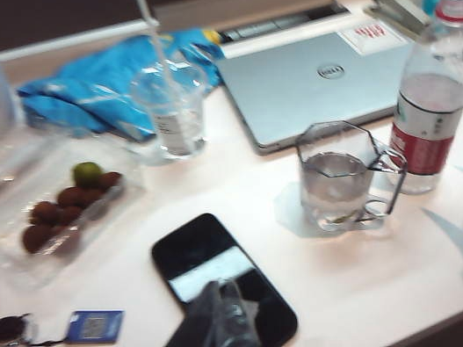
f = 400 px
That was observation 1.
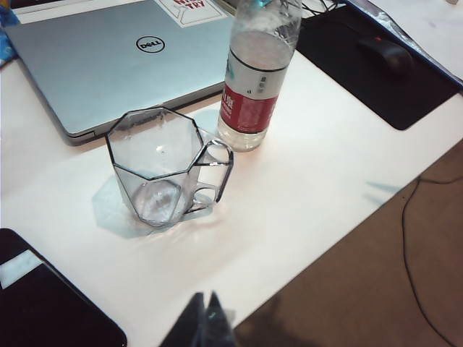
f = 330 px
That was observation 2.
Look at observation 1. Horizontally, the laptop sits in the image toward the right.
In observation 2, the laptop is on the left.
